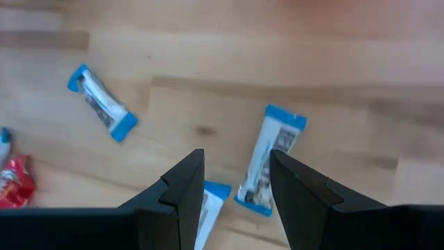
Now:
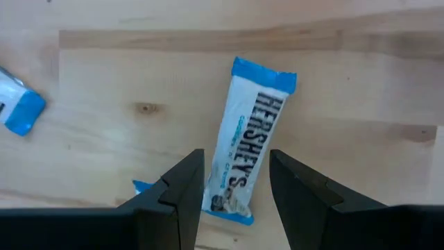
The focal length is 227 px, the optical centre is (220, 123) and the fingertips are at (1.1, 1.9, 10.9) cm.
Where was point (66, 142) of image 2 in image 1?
[146, 149]
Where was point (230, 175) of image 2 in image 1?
[259, 178]
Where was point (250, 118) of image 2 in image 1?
[274, 143]
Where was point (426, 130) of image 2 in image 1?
[390, 161]
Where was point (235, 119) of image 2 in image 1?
[265, 142]
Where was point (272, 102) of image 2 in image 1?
[289, 134]
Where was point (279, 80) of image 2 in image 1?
[295, 120]
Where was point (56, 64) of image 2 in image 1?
[148, 97]
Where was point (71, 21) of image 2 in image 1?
[161, 71]
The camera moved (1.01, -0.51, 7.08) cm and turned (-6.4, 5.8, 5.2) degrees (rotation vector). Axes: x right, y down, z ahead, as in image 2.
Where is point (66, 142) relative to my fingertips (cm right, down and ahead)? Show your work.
In image 1: (146, 149)
Lens distortion: small
With the camera's turn undone = (146, 149) rotated by (6.4, -5.8, -5.2) degrees = (122, 132)
Shift in x = 122 - 66 = 56 px
Pixels from centre = 122 - 220 = -98 px
Depth = (focal length * move right - pixels from centre * move ahead) / shift = (227 * 1.01 - (-98) * 7.08) / 56 = (229.27 - (-693.84)) / 56 = 923.11 / 56 = 16.5 cm
Right of the camera ≈ -11.4 cm
Down from the camera ≈ 1.4 cm
Offset = (right, down, depth) - fingertips = (-11.4, 1.4, 16.5) - (1.1, 1.9, 10.9) = (-12.5, -0.5, 5.6) cm
Between the fingers? no
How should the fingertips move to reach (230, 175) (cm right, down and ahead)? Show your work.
In image 1: (259, 178)
Lens distortion: small
With the camera's turn undone = (259, 178) rotated by (6.4, -5.8, -5.2) degrees = (239, 149)
Shift in y = 149 - 175 = -26 px
Pixels from centre = 149 - 123 = 26 px
Depth = (focal length * move down - pixels from centre * move ahead) / shift = (227 * (-0.51) - 26 * 7.08) / (-26) = (-115.77 - 184.08) / (-26) = -299.85 / (-26) = 11.5 cm
Right of the camera = (x - centre x) * depth / focal length = (230 - 220) * 11.5 / 227 = 0.5 cm
Down from the camera = (y - centre y) * depth / focal length = (175 - 123) * 11.5 / 227 = 2.6 cm
Offset = (right, down, depth) - fingertips = (0.5, 2.6, 11.5) - (1.1, 1.9, 10.9) = (-0.6, 0.7, 0.6) cm
Between the fingers? yes
